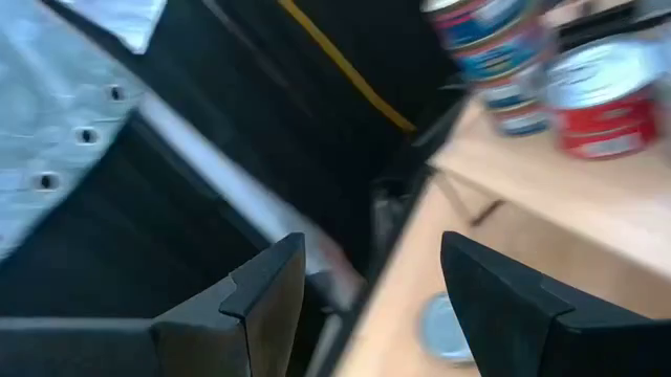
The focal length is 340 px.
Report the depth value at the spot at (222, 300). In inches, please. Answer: Roughly 2.5 in.
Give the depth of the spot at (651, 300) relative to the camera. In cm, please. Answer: The camera is 33.9 cm from the spot at (651, 300).
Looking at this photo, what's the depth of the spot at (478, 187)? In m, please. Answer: It's roughly 0.377 m from the lens.
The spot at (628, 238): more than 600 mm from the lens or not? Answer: nope
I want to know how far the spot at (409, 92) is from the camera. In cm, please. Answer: I'd say 190.4 cm.
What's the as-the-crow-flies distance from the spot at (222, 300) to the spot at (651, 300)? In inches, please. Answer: About 17.5 in, straight-line.
